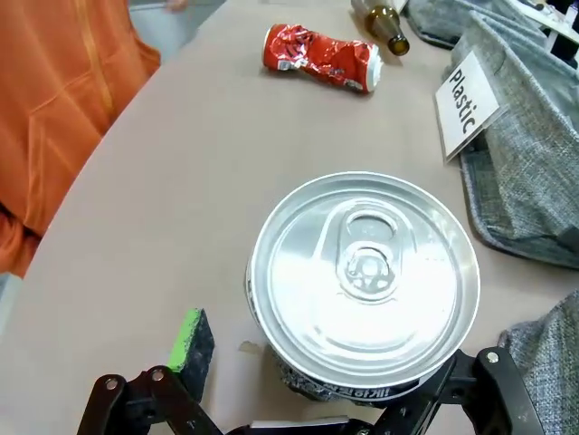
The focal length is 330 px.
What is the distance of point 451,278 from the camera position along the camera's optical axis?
72 millimetres

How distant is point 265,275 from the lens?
0.072 meters

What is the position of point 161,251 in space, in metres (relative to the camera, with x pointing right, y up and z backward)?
(-0.089, -0.020, -0.214)

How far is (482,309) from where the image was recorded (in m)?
0.197

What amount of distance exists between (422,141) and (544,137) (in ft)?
0.437

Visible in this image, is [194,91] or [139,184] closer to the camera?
[139,184]

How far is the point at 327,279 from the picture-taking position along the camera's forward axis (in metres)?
0.071

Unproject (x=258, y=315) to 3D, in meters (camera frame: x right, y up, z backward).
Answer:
(-0.007, -0.019, -0.066)

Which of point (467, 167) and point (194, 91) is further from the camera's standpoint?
point (194, 91)

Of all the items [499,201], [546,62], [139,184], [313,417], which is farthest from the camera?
[546,62]

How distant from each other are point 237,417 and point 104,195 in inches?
7.76

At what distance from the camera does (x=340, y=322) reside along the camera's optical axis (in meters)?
0.066

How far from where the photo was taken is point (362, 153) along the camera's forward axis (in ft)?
0.898

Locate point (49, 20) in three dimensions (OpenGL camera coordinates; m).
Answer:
(-0.230, 0.193, -0.205)

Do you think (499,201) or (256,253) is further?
(499,201)

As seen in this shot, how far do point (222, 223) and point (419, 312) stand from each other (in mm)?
180

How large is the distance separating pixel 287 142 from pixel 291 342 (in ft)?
0.761

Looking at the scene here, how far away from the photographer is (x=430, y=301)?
69mm

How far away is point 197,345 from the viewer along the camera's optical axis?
118 millimetres

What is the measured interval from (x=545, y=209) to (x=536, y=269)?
64 mm

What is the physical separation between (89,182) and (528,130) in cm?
34.8

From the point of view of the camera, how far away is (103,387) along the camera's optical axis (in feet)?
0.267

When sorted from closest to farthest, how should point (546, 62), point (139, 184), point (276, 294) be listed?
point (276, 294)
point (139, 184)
point (546, 62)
